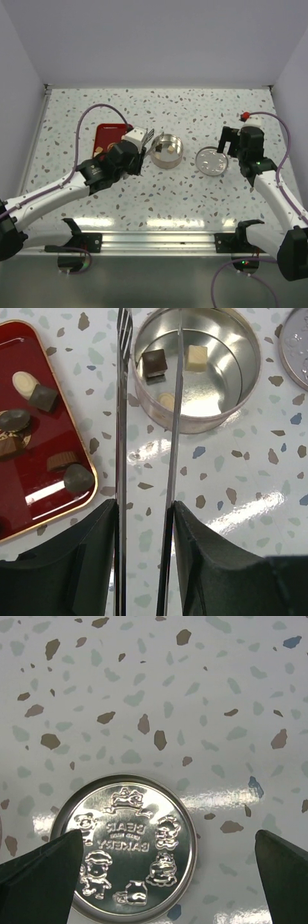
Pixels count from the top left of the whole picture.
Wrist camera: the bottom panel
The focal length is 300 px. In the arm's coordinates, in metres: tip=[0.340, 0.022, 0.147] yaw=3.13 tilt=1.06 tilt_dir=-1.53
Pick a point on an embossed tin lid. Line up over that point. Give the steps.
Embossed tin lid: pixel (123, 846)
Going straight down, the gripper lands at: (181, 846)
Offset right in the picture: about -0.055 m
Offset up in the picture: about -0.002 m
Picture right, in the arm's axes = (cos(yaw), sin(yaw)) = (cos(3.13), sin(3.13)) = (-1.000, 0.012)
Picture up, in the arm's axes = (-sin(yaw), cos(yaw)) = (-0.012, -1.000)
Move = offset right * picture right + offset up * picture up = -0.055 * (-1.000, 0.012) + (-0.002) * (-0.012, -1.000) = (0.055, 0.001) m
Target = tip + move = (0.340, 0.022) + (0.055, 0.001) = (0.395, 0.023) m
Distance to move = sqrt(0.055^2 + 0.001^2) = 0.055 m
Lined up before the move (within 0.02 m)? 0.055 >= 0.02, so no
